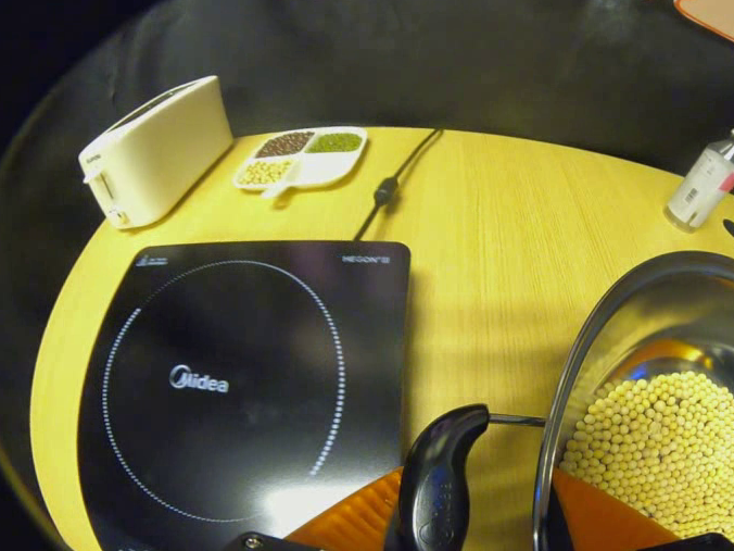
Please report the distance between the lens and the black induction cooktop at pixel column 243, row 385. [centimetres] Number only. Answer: 20.0
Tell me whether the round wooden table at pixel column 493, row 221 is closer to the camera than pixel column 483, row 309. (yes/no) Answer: No.
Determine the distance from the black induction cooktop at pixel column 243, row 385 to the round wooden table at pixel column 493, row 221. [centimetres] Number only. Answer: 29.2
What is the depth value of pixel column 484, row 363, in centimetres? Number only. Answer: 24.2
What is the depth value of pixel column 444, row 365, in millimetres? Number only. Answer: 245
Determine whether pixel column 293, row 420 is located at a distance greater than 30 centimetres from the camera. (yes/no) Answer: No.
